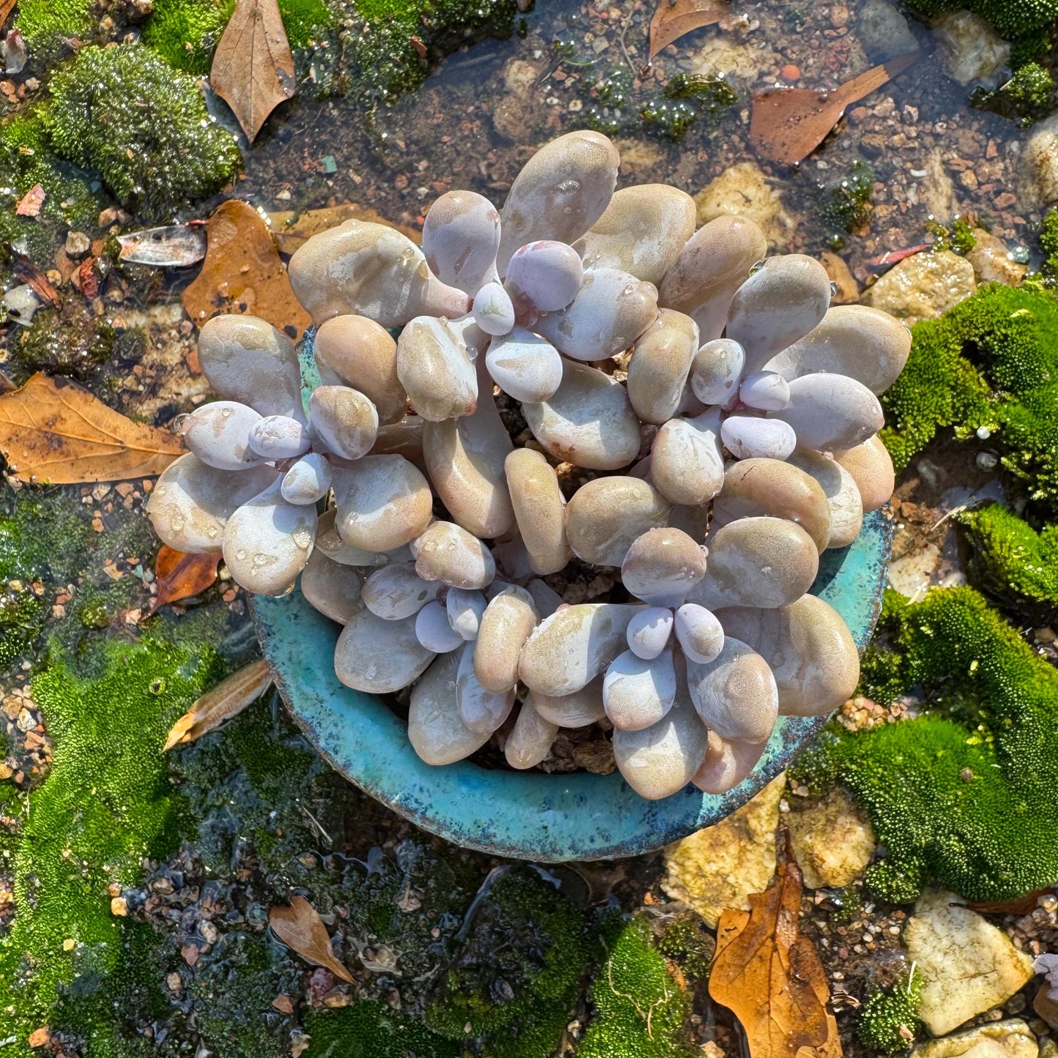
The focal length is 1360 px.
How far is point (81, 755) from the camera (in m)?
0.35
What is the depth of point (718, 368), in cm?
21.8
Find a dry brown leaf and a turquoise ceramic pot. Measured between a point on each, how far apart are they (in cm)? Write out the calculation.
Dry brown leaf: at (810, 111), depth: about 34.6 cm
Turquoise ceramic pot: at (534, 796), depth: about 25.8 cm
Gap in the image plane: about 17.3 cm
Depth gap = 34.6 - 25.8 = 8.8 cm
Total distance = sqrt(gap in the image plane^2 + depth gap^2) = sqrt(17.3^2 + 8.8^2) = 19.4 cm
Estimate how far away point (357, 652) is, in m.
0.24
